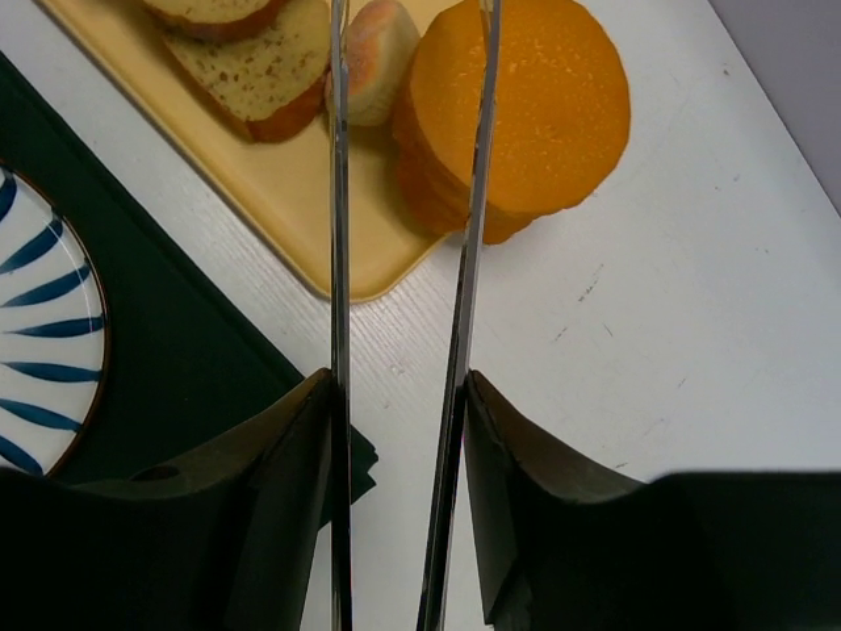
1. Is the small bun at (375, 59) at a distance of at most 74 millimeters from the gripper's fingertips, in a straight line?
No.
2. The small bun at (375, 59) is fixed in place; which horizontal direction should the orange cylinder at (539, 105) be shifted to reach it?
Left.
